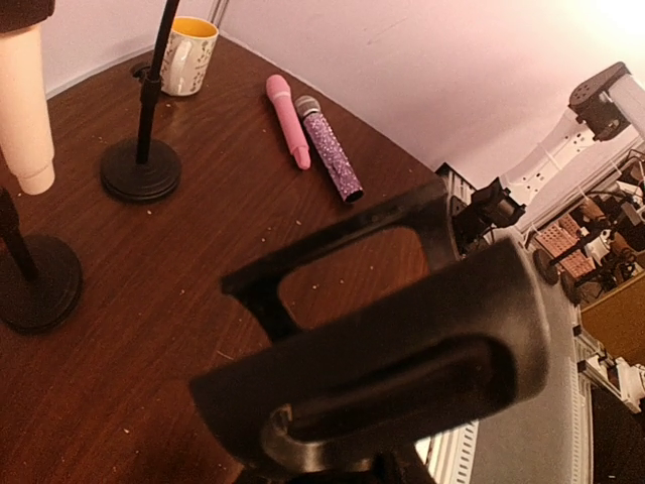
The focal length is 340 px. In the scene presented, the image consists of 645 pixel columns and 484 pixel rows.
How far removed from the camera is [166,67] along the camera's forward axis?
1.459ft

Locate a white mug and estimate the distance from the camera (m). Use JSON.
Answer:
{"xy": [188, 59], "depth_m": 0.438}

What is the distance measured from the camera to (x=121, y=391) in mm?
260

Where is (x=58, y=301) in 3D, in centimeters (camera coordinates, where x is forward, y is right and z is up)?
(25.5, -26.5, -4.8)

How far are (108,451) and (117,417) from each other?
0.111ft

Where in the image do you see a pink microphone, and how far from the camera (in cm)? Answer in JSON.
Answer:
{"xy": [287, 120], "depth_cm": 55.9}

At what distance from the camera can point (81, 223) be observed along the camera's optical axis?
12.56 inches

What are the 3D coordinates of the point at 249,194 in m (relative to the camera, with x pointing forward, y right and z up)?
(0.465, -0.116, 0.082)

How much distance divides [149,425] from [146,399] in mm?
25

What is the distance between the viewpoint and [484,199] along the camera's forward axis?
0.591 m

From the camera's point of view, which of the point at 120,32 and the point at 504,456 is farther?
the point at 120,32

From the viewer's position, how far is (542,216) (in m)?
0.799

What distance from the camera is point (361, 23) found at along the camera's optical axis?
2.110 feet

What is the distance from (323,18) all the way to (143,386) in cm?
78.7

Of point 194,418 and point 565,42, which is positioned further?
point 565,42

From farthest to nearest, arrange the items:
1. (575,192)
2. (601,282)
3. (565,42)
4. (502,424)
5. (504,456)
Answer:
1. (601,282)
2. (575,192)
3. (565,42)
4. (502,424)
5. (504,456)

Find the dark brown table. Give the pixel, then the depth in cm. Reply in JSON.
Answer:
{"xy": [122, 304], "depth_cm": 30.4}

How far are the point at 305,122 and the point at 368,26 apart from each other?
30.5cm

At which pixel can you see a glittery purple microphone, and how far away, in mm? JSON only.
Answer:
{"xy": [332, 151], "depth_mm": 559}

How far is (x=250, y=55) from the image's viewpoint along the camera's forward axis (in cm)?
68.6

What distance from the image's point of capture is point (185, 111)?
0.492m
